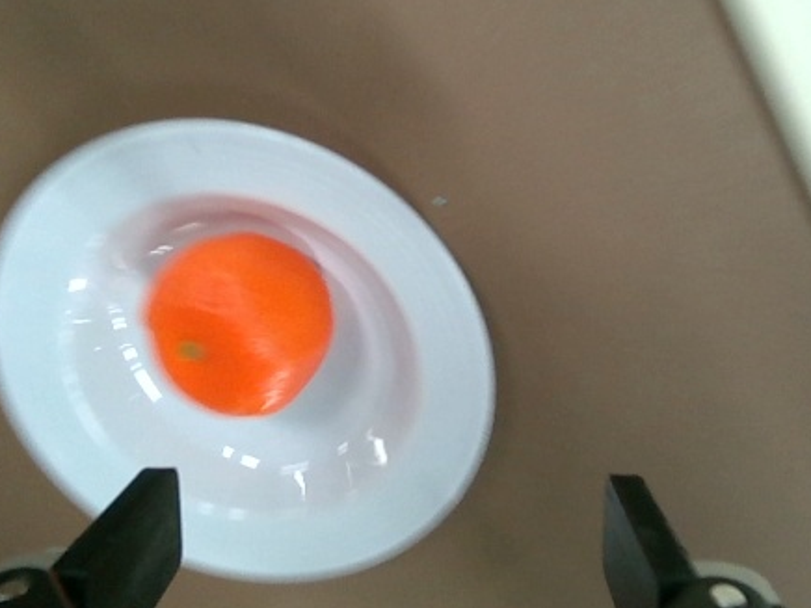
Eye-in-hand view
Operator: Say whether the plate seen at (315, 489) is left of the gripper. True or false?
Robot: true
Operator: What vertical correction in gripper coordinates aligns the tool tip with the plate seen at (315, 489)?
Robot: 6.6 centimetres down
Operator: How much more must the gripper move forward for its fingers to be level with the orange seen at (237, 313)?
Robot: approximately 9.7 centimetres
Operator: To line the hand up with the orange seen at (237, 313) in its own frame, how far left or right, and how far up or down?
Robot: 6.2 centimetres left and 2.8 centimetres up
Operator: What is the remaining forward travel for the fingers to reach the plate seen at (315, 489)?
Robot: approximately 16.0 centimetres
